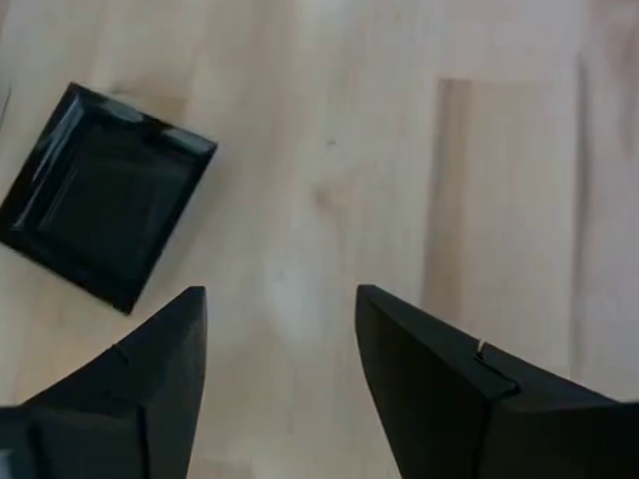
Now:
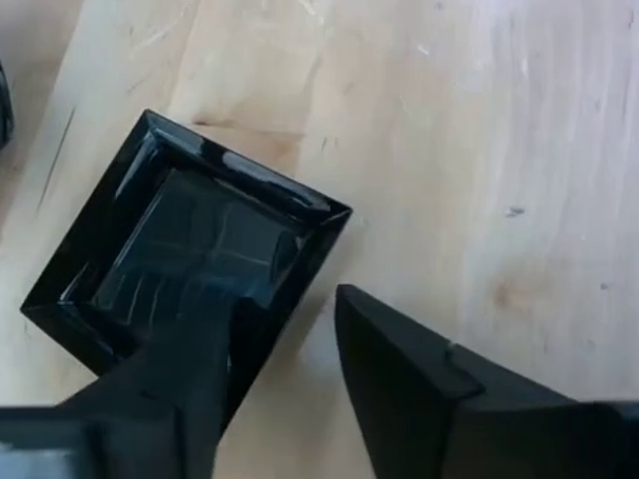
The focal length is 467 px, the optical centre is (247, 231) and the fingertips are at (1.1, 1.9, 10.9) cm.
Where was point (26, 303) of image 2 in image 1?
out of view
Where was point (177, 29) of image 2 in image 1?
[93, 18]
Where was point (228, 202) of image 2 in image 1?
[135, 148]
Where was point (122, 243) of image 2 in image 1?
[59, 183]
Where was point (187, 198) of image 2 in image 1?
[107, 146]
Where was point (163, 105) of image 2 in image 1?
[86, 76]
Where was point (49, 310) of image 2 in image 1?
[10, 231]
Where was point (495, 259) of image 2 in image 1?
[316, 175]
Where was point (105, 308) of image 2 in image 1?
[49, 230]
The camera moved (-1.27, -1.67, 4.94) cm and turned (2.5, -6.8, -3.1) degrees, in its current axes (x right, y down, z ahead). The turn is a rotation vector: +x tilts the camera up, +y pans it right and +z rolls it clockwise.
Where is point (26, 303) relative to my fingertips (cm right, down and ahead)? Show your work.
In image 1: out of view, so can't triangulate
Depth by eye ~ 11.5 cm
Right of the camera = (x - centre x) * depth / focal length = (26 - 247) * 11.5 / 467 = -5.4 cm
Down from the camera = (y - centre y) * depth / focal length = (303 - 231) * 11.5 / 467 = 1.8 cm
Offset = (right, down, depth) - fingertips = (-5.4, 1.8, 11.5) - (1.1, 1.9, 10.9) = (-6.5, -0.1, 0.6) cm
Between the fingers? no
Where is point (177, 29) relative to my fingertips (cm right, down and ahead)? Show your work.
In image 1: (93, 18)
Lens distortion: small, but the point shifts too little to triangulate reliably
Depth by eye ~ 14.5 cm
Right of the camera = (x - centre x) * depth / focal length = (177 - 247) * 14.5 / 467 = -2.2 cm
Down from the camera = (y - centre y) * depth / focal length = (29 - 231) * 14.5 / 467 = -6.3 cm
Offset = (right, down, depth) - fingertips = (-2.2, -6.3, 14.5) - (1.1, 1.9, 10.9) = (-3.3, -8.2, 3.6) cm
Between the fingers? no
